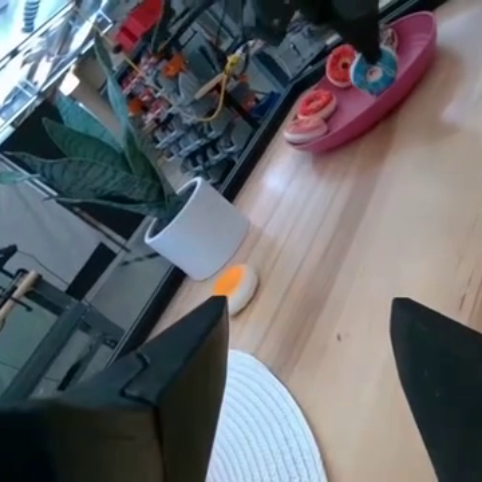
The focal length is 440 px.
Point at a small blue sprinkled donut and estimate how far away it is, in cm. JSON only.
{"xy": [374, 78], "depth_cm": 41.9}
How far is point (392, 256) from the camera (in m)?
0.280
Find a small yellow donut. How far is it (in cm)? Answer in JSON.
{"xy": [234, 285], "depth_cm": 37.8}
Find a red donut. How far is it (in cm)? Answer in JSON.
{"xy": [317, 102], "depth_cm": 51.8}
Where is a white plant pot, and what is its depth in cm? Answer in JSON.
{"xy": [198, 240], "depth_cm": 45.5}
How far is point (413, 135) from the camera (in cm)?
35.8
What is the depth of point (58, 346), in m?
2.373
